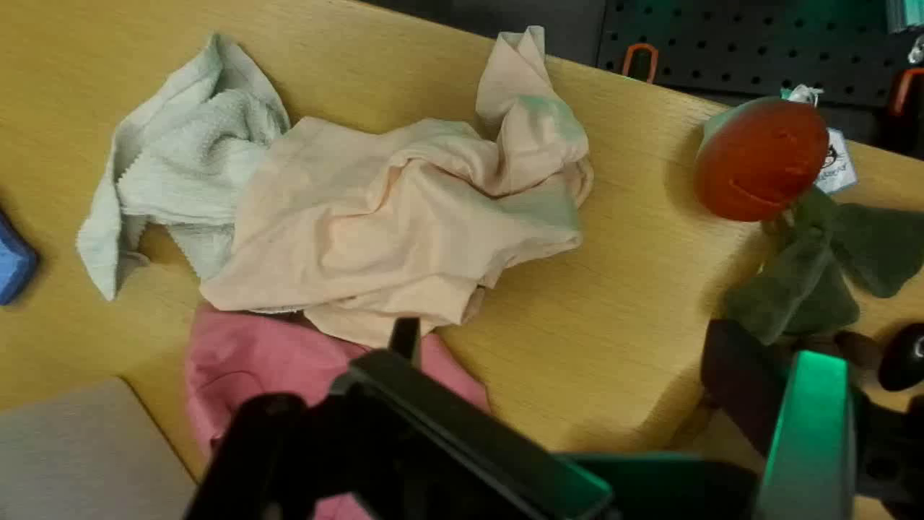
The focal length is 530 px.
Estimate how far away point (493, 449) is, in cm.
8.5
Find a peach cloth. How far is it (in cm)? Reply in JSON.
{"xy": [411, 216], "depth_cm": 36.6}
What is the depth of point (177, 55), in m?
0.451
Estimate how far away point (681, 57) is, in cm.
87.6
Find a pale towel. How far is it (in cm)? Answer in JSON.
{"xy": [195, 159], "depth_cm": 41.5}
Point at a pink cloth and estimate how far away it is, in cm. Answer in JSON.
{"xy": [282, 354], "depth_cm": 44.9}
